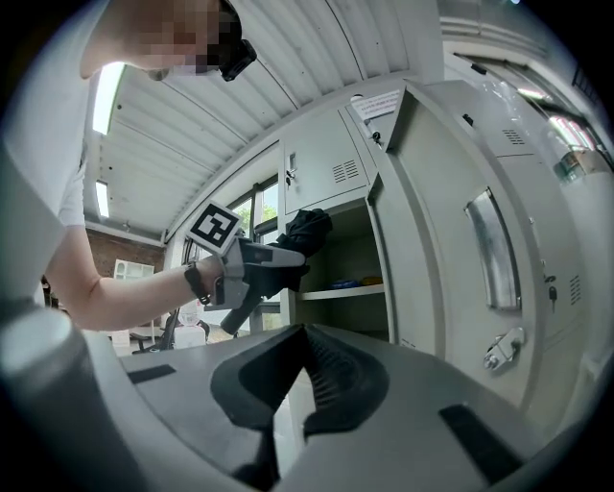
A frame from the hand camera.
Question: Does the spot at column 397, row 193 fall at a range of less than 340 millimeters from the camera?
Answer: yep

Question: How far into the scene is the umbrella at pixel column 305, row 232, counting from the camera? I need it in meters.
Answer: ~0.270 meters

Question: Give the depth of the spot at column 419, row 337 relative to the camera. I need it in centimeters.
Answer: ~14.8 centimeters

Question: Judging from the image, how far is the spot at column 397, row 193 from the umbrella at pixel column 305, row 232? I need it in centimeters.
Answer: ~16.8 centimeters

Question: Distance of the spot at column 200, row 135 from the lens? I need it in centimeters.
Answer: ~119.6 centimeters

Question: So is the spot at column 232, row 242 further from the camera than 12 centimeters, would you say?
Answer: yep

